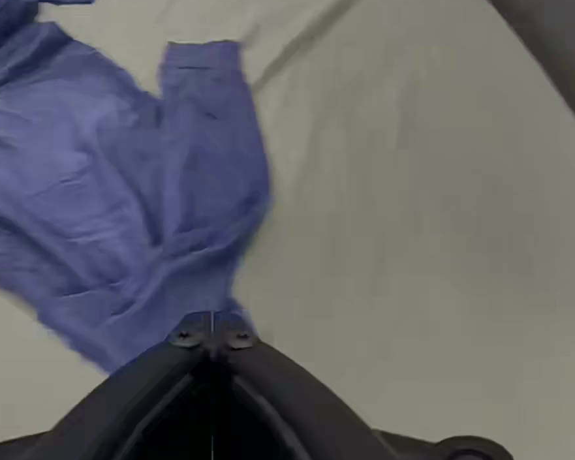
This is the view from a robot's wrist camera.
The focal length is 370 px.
**Question:** Assess if the point at x=189, y=14 is at a larger distance from the camera than the point at x=439, y=66.
**Answer:** No

**Question:** Guess how far the point at x=63, y=70 is from the lens. Answer in cm. Round it. Use a full sentence.
**Answer:** The range from the camera to the point at x=63, y=70 is 31 cm.

**Question:** Distance of the point at x=455, y=248 from the lens, in cm? Round it. Use a full sentence.
**Answer:** The range from the camera to the point at x=455, y=248 is 34 cm.

**Question:** Which of the point at x=483, y=371 or the point at x=74, y=379 is the shorter distance from the camera? Use a full sentence.
**Answer:** For the point at x=483, y=371 versus the point at x=74, y=379, closer to the camera is the point at x=74, y=379.

